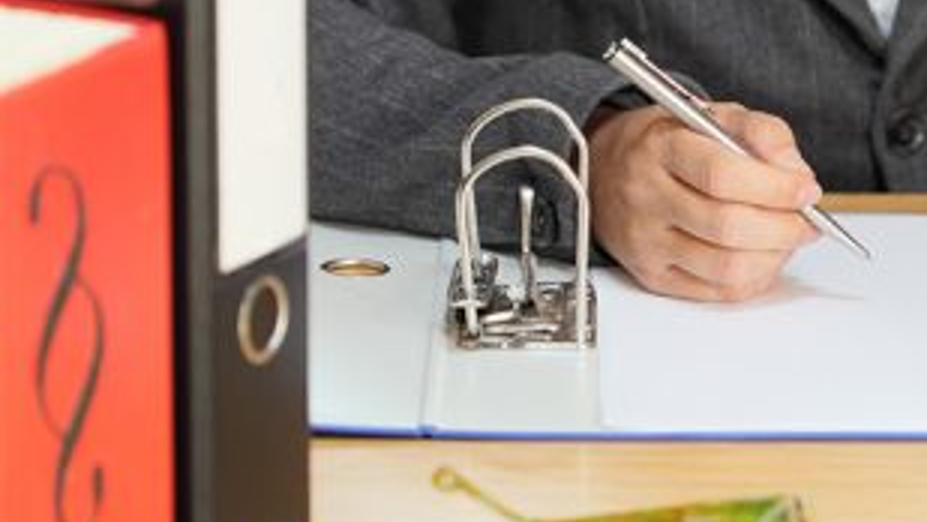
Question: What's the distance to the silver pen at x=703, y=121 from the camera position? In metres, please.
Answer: 1.75 metres

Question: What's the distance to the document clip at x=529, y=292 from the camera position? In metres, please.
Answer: 1.70 metres

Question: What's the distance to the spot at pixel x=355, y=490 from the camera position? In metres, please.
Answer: 1.52 metres

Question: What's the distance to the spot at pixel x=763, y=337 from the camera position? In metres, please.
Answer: 1.69 metres

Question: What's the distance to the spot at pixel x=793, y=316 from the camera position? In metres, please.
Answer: 1.72 metres

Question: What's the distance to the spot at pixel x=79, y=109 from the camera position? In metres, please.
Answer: 1.34 metres

